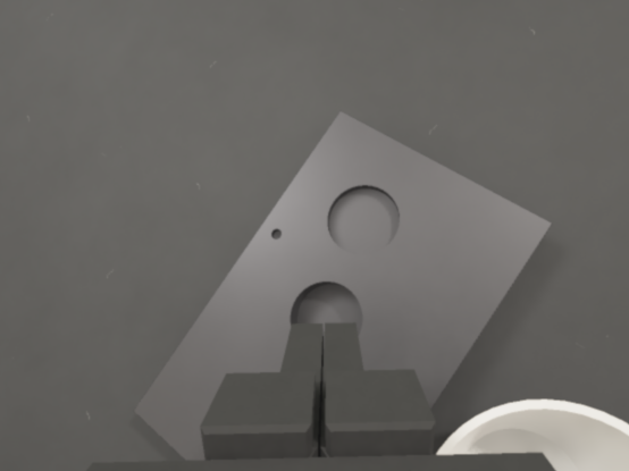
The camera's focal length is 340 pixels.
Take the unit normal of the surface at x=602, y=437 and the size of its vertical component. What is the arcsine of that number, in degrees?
23°

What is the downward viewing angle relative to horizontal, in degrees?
70°

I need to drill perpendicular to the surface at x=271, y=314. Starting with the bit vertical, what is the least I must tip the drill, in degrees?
0°

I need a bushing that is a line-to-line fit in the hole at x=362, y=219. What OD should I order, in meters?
0.04 metres

